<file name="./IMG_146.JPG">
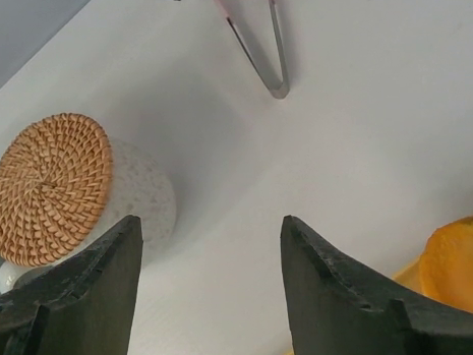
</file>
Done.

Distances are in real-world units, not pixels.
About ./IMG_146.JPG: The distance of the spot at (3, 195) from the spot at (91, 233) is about 7.5 centimetres.
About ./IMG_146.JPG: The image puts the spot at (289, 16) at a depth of 34.4 centimetres.
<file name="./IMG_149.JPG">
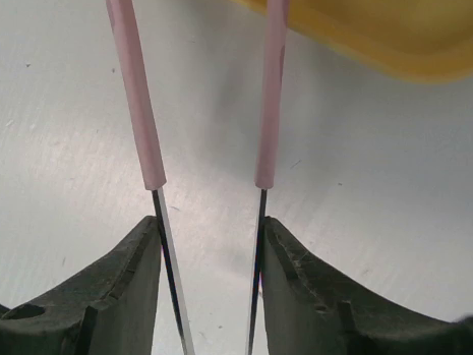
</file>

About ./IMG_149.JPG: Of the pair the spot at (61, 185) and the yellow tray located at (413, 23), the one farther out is the spot at (61, 185).
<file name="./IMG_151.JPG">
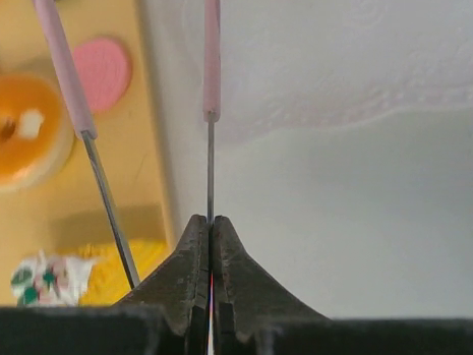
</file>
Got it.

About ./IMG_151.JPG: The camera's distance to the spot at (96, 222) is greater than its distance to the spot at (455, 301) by 4.3 centimetres.
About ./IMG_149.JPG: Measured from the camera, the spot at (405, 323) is 6.8 centimetres away.
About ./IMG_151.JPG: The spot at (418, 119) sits 21.6 centimetres from the camera.
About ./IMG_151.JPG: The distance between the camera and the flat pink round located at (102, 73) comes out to 25.1 centimetres.
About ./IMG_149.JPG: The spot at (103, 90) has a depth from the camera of 18.1 centimetres.
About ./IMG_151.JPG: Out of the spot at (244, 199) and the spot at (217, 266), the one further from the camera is the spot at (244, 199).
